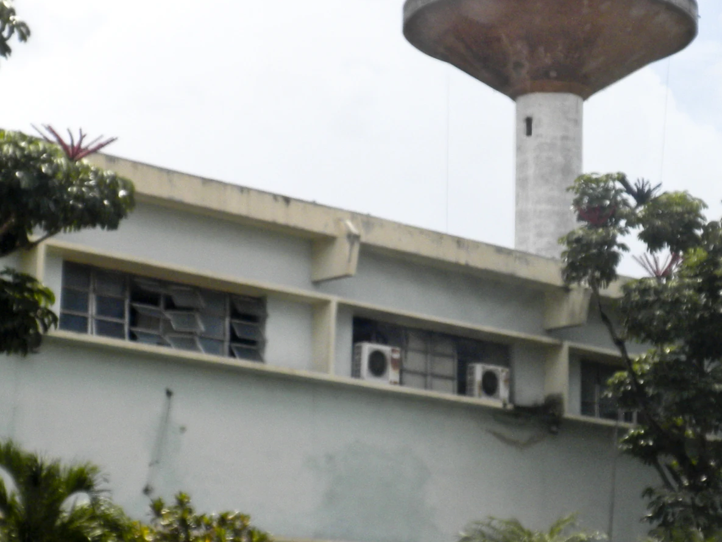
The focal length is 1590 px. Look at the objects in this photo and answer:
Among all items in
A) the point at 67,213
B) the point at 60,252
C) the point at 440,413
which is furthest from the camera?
the point at 440,413

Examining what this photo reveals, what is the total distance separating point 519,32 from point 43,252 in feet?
49.5

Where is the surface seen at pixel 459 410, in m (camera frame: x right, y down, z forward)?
(1.54, 2.18, 24.84)

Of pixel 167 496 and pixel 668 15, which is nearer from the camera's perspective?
pixel 167 496

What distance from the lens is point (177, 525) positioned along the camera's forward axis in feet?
57.6

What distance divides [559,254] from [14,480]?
1790 cm

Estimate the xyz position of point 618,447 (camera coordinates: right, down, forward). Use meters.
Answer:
(4.18, 2.87, 25.63)

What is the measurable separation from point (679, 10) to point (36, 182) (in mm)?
19779

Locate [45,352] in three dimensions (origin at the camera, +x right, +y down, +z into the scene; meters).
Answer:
(-3.99, 1.03, 20.49)

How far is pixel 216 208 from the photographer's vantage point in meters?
22.1

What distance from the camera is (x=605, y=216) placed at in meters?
24.6

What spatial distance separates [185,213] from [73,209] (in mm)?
6547

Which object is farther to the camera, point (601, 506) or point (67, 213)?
point (601, 506)

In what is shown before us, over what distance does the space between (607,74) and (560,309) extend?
9.34 meters

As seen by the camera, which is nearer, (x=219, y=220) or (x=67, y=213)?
(x=67, y=213)

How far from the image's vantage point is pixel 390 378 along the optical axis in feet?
78.6

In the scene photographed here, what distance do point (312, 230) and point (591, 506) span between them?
7075mm

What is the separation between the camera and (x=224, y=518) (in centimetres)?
1783

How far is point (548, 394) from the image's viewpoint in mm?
26077

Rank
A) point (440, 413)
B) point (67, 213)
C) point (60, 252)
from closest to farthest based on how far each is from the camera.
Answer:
point (67, 213) → point (60, 252) → point (440, 413)

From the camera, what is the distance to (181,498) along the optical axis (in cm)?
1783

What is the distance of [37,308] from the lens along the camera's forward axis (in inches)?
627

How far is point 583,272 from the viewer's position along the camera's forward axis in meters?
24.5
